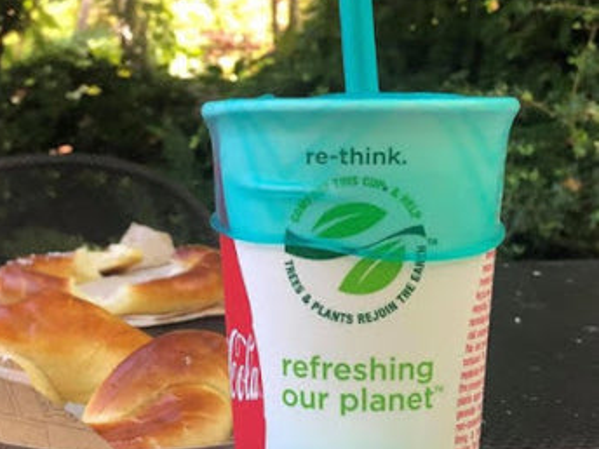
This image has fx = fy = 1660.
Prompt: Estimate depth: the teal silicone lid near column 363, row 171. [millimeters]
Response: 473

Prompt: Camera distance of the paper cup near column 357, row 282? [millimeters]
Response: 477

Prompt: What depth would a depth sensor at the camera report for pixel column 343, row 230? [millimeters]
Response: 476

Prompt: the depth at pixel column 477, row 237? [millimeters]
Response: 492

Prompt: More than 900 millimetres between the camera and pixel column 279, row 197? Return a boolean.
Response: false

